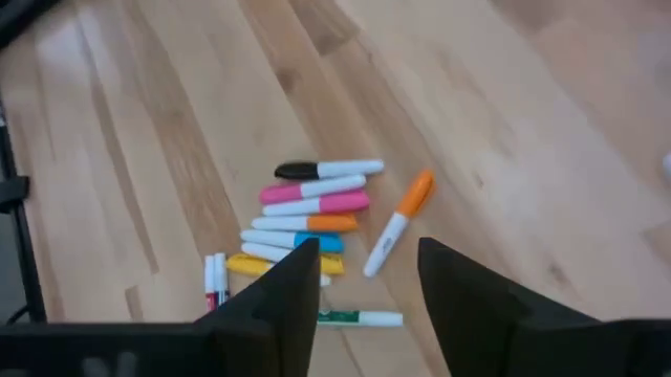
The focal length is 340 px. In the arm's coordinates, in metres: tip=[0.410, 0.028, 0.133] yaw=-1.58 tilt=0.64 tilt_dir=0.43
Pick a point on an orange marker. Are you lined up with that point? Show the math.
Orange marker: pixel (320, 223)
Spot straight below the gripper: (411, 255)
Gap right in the picture ≈ -0.065 m
Gap up in the picture ≈ 0.024 m
Picture right, in the arm's axes = (cos(yaw), sin(yaw)) = (cos(-1.58), sin(-1.58)) = (-0.009, -1.000)
Picture up, in the arm's axes = (-sin(yaw), cos(yaw)) = (1.000, -0.009)
Move = gap right × picture right + gap up × picture up = -0.065 × (-0.009, -1.000) + 0.024 × (1.000, -0.009) = (0.025, 0.065) m
New position = tip + move = (0.410, 0.028) + (0.025, 0.065) = (0.435, 0.093) m
Distance to move = √(0.025² + 0.065²) = 0.070 m
Lined up (within 0.02 m)? 0.070 ≥ 0.02, so no
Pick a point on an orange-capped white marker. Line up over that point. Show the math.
Orange-capped white marker: pixel (415, 198)
Spot straight below the gripper: (411, 255)
Gap right in the picture ≈ 0.006 m
Gap up in the picture ≈ 0.040 m
Picture right, in the arm's axes = (cos(yaw), sin(yaw)) = (cos(-1.58), sin(-1.58)) = (-0.009, -1.000)
Picture up, in the arm's axes = (-sin(yaw), cos(yaw)) = (1.000, -0.009)
Move = gap right × picture right + gap up × picture up = 0.006 × (-0.009, -1.000) + 0.040 × (1.000, -0.009) = (0.040, -0.006) m
New position = tip + move = (0.410, 0.028) + (0.040, -0.006) = (0.450, 0.022) m
Distance to move = √(0.040² + (-0.006)²) = 0.040 m
Lined up before moving (within 0.02 m)? 0.040 ≥ 0.02, so no
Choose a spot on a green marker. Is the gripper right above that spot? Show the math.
Green marker: pixel (329, 317)
Spot straight below the gripper: (411, 255)
Gap right in the picture ≈ -0.059 m
Gap up in the picture ≈ -0.044 m
Picture right, in the arm's axes = (cos(yaw), sin(yaw)) = (cos(-1.58), sin(-1.58)) = (-0.009, -1.000)
Picture up, in the arm's axes = (-sin(yaw), cos(yaw)) = (1.000, -0.009)
Move = gap right × picture right + gap up × picture up = -0.059 × (-0.009, -1.000) + (-0.044) × (1.000, -0.009) = (-0.043, 0.059) m
New position = tip + move = (0.410, 0.028) + (-0.043, 0.059) = (0.367, 0.087) m
Distance to move = √((-0.043)² + 0.059²) = 0.073 m
Lined up (within 0.02 m)? 0.073 ≥ 0.02, so no
